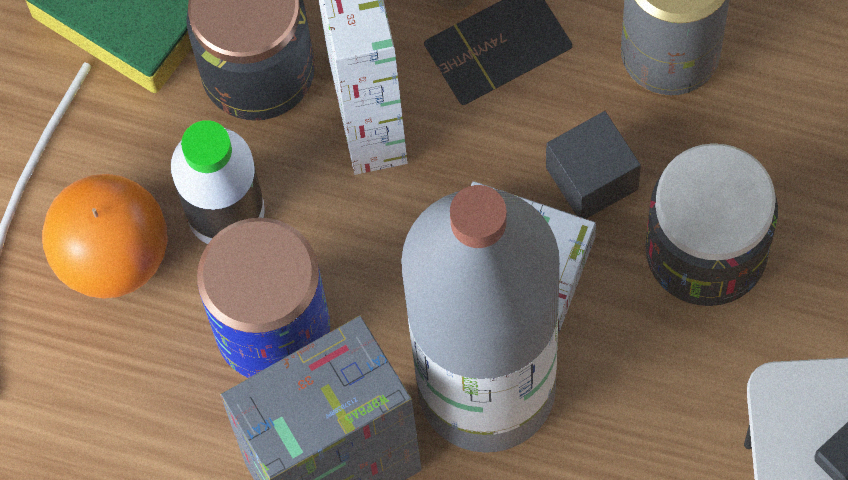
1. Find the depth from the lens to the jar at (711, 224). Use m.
1.66
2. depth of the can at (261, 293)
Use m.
1.64
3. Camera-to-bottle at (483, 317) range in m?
1.48
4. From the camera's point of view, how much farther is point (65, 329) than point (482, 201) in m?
0.31
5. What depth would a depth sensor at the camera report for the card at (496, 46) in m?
1.81
